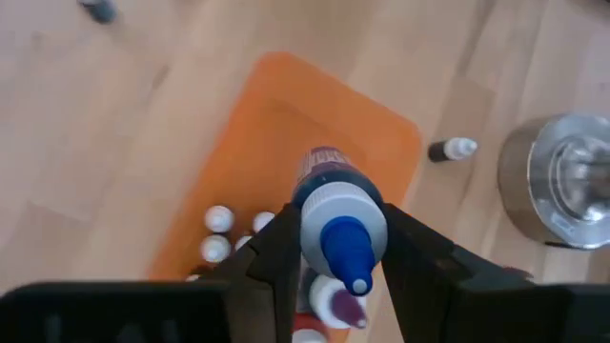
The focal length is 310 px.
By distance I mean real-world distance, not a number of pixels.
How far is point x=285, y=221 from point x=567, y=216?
0.315 m.

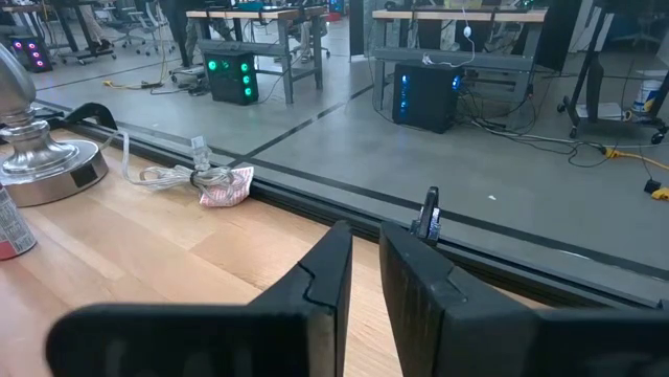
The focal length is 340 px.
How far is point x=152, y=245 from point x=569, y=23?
3.026 m.

